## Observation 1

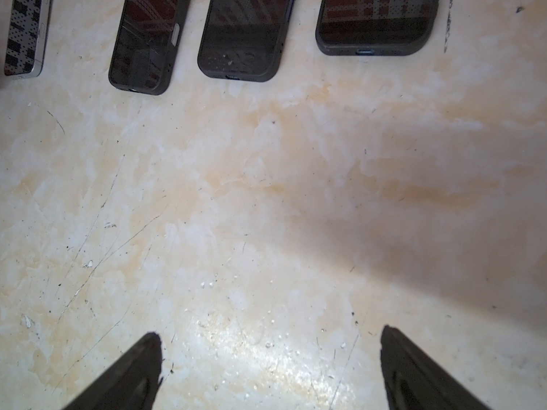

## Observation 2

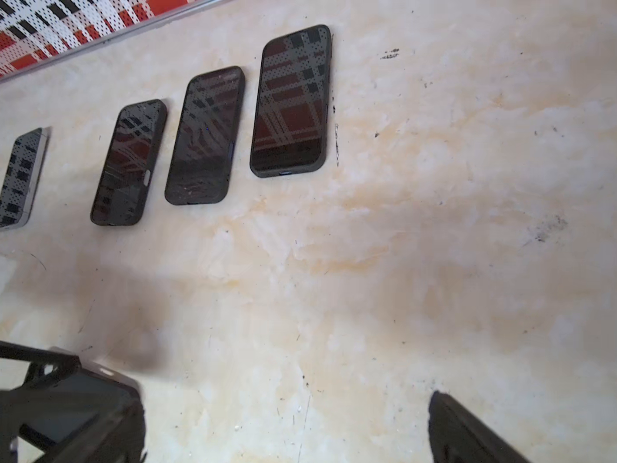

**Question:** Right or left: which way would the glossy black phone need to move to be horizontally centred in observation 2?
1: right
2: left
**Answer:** 1

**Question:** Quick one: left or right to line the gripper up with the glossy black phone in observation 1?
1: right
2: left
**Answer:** 1

